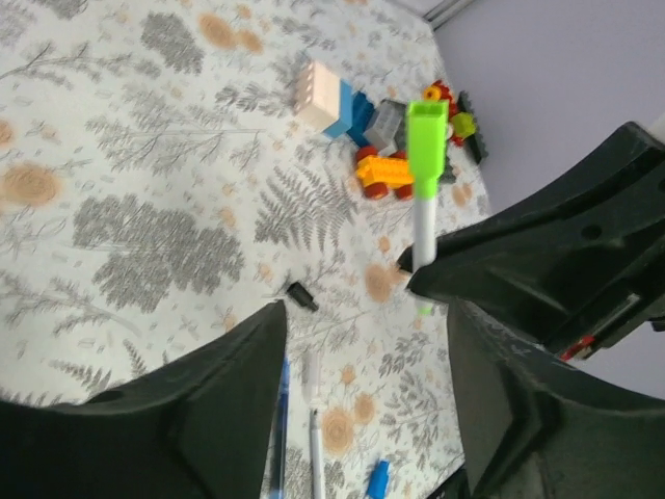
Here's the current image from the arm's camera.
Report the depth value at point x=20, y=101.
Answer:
0.325 meters
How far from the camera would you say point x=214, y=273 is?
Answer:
0.382 meters
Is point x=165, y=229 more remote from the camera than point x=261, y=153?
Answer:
nope
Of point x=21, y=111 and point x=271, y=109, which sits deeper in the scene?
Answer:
point x=271, y=109
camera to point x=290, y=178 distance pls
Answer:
0.474 meters
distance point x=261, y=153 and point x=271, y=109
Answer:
0.061 meters
